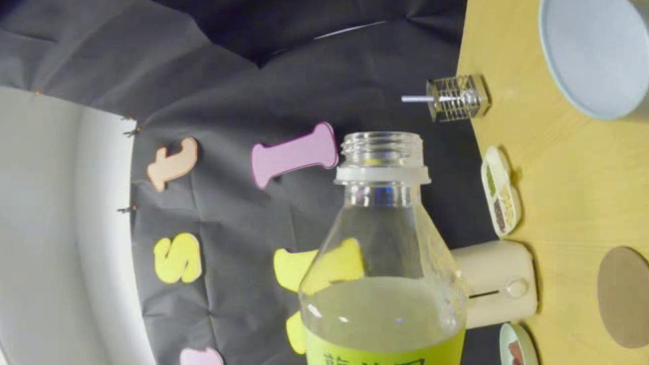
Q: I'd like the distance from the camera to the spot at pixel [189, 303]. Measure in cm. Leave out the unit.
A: 100.3
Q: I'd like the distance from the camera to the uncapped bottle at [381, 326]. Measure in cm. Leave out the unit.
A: 8.1
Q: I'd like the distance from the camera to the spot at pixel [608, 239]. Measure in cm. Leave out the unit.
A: 23.8
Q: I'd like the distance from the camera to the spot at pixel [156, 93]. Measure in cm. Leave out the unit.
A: 106.4
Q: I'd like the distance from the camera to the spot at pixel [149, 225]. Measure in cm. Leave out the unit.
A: 115.2
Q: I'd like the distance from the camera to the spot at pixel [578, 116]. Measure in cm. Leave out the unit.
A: 26.9
